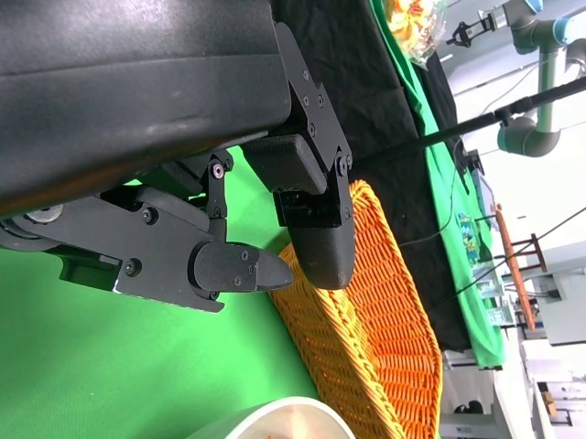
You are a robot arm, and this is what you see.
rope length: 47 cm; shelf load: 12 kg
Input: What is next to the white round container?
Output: The orange wicker basket is next to it.
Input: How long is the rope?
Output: 47 cm
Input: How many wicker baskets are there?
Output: One
Input: Given the wicker basket at pixel [366, 320] and the spot at [118, 214], return the one farther from the camera. Format: JSON
Output: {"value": "wicker basket at pixel [366, 320]"}
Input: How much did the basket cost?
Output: Can't tell from the photo.
